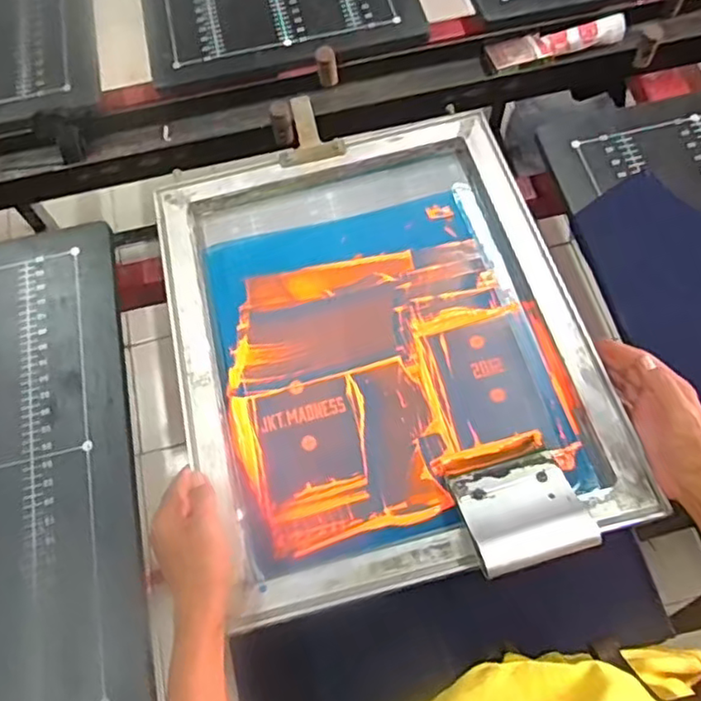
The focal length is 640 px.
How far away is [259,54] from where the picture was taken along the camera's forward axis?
2.856 ft

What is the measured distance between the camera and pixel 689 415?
0.515 m

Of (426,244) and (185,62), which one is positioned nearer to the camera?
(426,244)

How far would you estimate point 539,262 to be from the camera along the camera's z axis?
0.684 m

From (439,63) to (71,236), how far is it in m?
0.527

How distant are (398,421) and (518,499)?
0.142 m

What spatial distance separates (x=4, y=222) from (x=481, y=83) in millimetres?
1364

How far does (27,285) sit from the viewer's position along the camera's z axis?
756 mm

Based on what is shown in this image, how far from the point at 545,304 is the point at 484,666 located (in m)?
0.359

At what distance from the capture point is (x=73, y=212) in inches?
67.53

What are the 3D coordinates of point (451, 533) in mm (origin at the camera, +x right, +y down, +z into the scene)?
(90, 163, 568)

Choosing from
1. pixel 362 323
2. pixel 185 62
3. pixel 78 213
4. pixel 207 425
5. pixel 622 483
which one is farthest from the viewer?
pixel 78 213

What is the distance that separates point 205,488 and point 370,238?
0.352m

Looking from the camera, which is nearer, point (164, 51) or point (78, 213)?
point (164, 51)

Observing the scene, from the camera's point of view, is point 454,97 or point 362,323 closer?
point 362,323

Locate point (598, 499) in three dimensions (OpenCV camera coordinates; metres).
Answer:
(0.221, 0.133, 0.567)

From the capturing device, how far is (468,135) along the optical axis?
0.768 meters

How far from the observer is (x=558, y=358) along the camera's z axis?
2.133 feet

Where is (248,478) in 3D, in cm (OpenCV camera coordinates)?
(-10.0, 12.5, 62.3)

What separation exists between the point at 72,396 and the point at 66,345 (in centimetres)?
6.4

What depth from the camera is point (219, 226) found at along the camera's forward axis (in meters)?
0.776

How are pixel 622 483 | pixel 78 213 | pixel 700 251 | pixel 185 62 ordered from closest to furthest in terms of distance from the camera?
1. pixel 622 483
2. pixel 700 251
3. pixel 185 62
4. pixel 78 213

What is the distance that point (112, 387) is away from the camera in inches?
27.81
